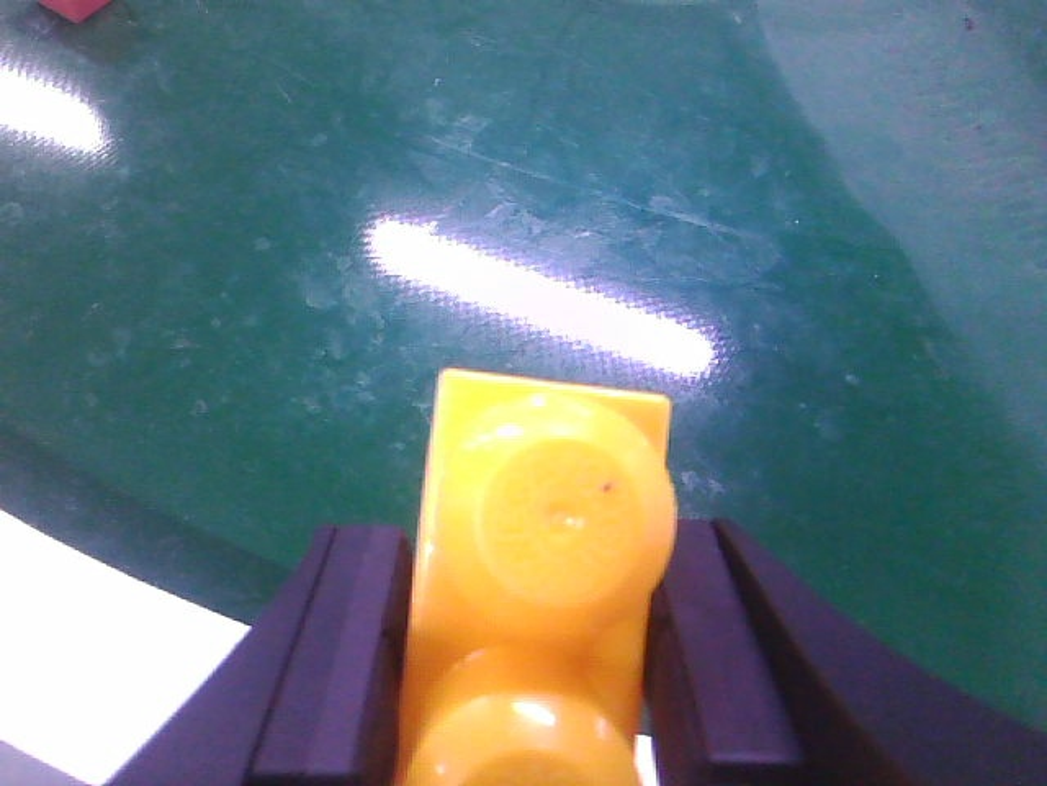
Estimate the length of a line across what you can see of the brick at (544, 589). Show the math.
True size ≈ 3.0 cm
Edge pixels: (413, 575), (650, 602)
Size in the image = sqrt((650 - 413)^2 + (602 - 575)^2) = 239 px
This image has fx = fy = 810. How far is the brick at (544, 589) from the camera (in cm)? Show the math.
Distance from the camera = focal length * true size / size in the image = 810 * 3.0 / 239 = 10.2 cm
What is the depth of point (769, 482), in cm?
36.3
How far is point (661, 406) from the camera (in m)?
0.111
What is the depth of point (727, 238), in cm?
43.4
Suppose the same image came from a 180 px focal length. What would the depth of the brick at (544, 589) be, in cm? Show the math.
Distance from the camera = focal length * true size / size in the image = 180 * 3.0 / 239 = 2.3 cm
